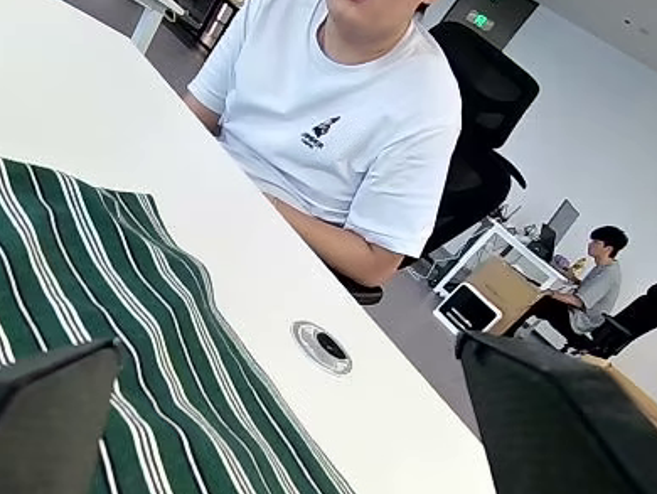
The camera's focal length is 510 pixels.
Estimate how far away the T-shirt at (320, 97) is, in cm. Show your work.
Real size ≈ 45.9 cm
Edges: (215, 45), (449, 162)
Size in the image = √((449 - 215)² + (162 - 45)²) = 262 px
Distance from the camera = focal length × real size / size in the image = 510 × 45.9 / 262 = 89.3 cm
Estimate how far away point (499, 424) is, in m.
0.086
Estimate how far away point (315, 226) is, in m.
0.835
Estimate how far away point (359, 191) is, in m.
0.845
